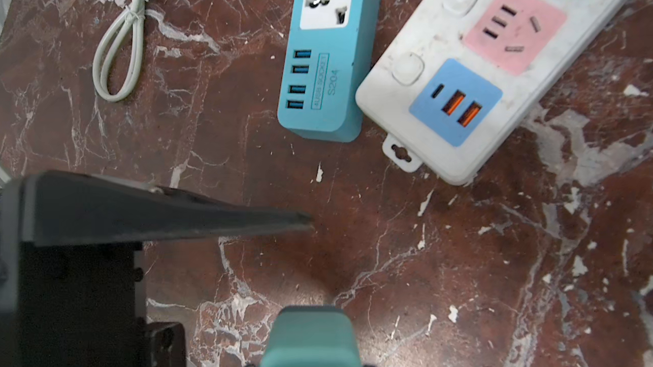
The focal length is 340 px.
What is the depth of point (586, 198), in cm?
18.0
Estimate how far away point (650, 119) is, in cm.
17.1
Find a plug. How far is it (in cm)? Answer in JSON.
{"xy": [309, 341], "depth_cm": 8.8}
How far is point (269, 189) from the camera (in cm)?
26.6
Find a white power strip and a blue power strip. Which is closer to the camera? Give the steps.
White power strip: pixel (517, 35), depth ≈ 17.2 cm
Blue power strip: pixel (333, 35), depth ≈ 21.8 cm
Comparison: 17.2 < 21.8
Answer: white power strip
